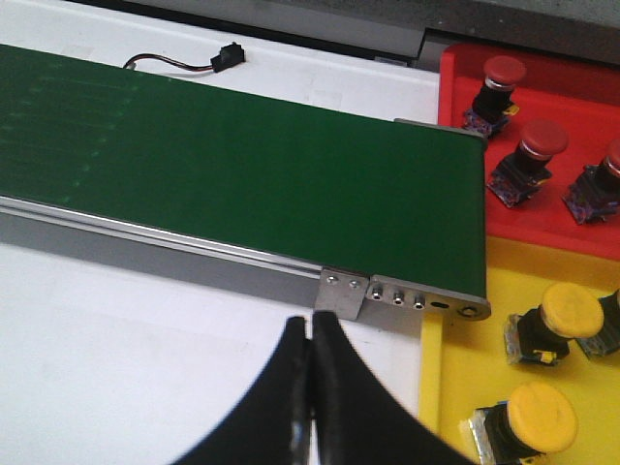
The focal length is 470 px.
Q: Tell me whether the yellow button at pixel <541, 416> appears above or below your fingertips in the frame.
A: below
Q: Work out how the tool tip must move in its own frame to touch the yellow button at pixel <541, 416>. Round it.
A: 13 centimeters to the right, 12 centimeters down, 11 centimeters forward
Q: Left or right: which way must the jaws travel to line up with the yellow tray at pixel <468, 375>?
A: right
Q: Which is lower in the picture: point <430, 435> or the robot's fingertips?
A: point <430, 435>
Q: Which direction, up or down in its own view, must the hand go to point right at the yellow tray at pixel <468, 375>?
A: down
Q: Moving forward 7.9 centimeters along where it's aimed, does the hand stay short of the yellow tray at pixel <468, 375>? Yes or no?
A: yes
